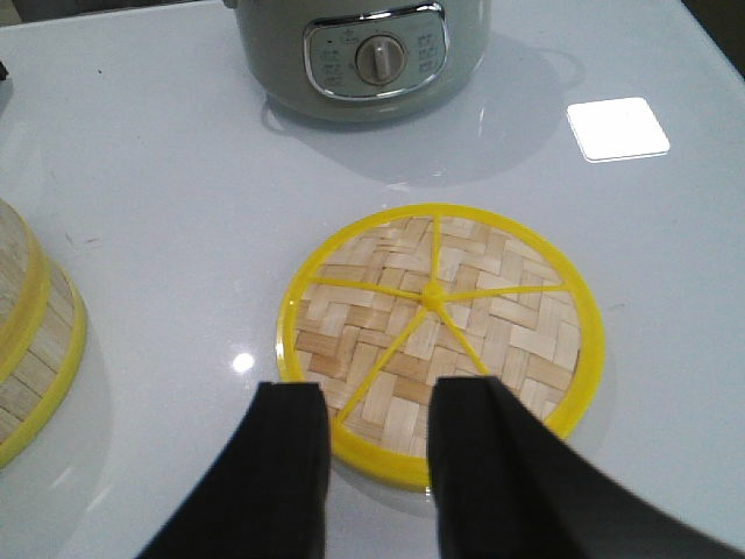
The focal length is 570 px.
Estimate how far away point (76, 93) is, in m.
0.629
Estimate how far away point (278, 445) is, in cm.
9.1
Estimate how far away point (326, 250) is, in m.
0.440
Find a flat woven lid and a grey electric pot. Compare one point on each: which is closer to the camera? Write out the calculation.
Flat woven lid: at (442, 333), depth ≈ 37.2 cm
Grey electric pot: at (367, 52), depth ≈ 46.6 cm
Depths: 37.2 < 46.6
Closer: flat woven lid
